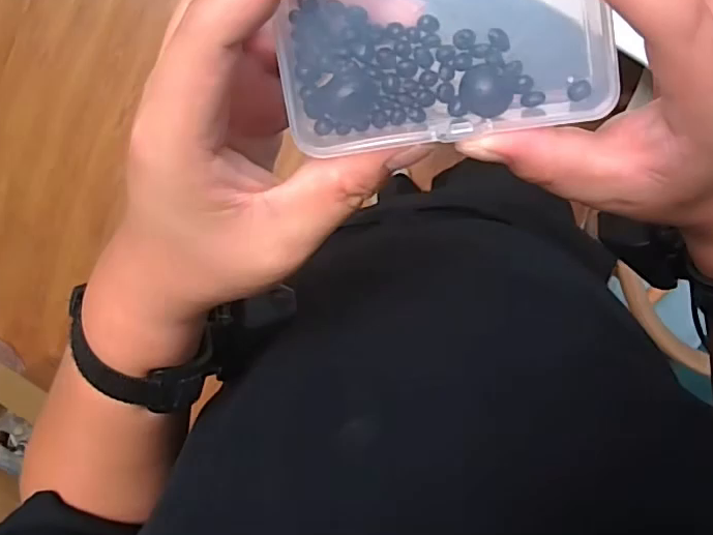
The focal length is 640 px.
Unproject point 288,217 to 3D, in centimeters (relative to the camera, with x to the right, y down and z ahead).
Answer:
(-2.2, -1.6, 20.8)

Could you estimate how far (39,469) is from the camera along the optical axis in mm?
330

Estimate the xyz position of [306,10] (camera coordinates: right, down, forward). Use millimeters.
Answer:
(-17, -83, 195)

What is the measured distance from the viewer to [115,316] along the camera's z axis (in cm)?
25.8

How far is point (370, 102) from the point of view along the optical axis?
0.204 meters

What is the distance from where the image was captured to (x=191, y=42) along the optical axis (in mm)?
164

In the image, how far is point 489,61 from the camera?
0.197m

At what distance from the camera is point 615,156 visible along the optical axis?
0.197 meters

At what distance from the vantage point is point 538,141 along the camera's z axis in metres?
0.193

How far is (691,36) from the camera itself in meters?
0.143

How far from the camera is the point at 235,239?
0.209 metres

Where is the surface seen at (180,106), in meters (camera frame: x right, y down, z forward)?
(-0.051, -0.045, 0.174)
